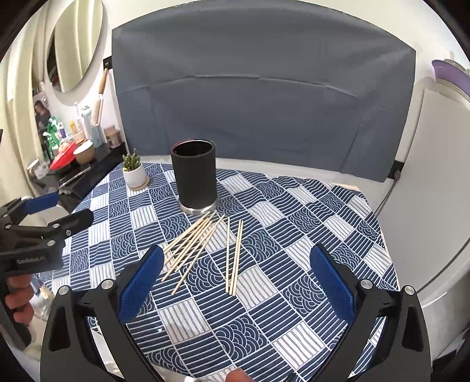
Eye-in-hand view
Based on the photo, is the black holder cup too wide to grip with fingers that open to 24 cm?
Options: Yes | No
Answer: No
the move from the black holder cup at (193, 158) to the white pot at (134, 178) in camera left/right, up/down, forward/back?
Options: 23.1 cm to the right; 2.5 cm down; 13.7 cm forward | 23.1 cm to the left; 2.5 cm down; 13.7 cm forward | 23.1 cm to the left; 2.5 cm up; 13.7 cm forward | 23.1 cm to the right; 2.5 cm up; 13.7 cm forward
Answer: 23.1 cm to the left; 2.5 cm down; 13.7 cm forward
